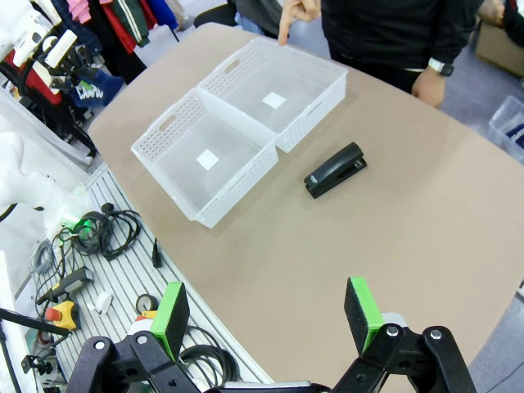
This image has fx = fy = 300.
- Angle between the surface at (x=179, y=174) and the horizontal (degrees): 1
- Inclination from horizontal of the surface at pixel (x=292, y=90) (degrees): 1
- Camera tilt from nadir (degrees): 32
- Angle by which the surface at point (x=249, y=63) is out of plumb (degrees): 11
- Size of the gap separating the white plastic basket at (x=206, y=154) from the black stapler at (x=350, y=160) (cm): 7.9
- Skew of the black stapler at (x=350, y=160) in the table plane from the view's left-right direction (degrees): 28
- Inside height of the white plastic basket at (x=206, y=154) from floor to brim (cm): 7.2
